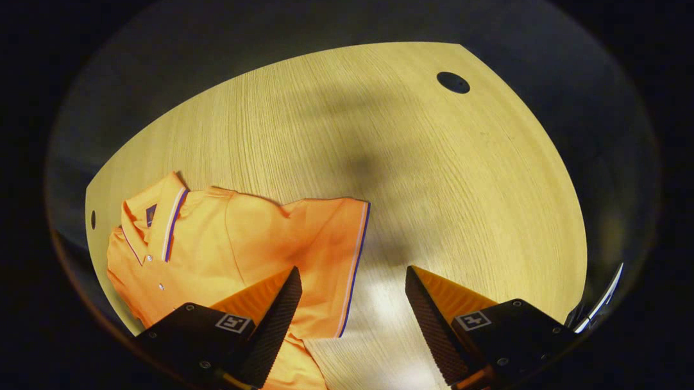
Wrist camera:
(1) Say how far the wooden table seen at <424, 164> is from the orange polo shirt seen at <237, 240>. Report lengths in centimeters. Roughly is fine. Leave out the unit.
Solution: 20
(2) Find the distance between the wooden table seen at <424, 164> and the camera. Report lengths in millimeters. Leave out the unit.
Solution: 191
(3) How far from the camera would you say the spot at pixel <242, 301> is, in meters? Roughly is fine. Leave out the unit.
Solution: 0.09
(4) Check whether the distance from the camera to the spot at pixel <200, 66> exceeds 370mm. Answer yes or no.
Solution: No.
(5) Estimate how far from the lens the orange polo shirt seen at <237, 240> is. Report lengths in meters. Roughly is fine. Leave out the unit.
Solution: 0.17
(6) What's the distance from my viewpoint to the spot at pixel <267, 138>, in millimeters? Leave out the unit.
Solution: 204
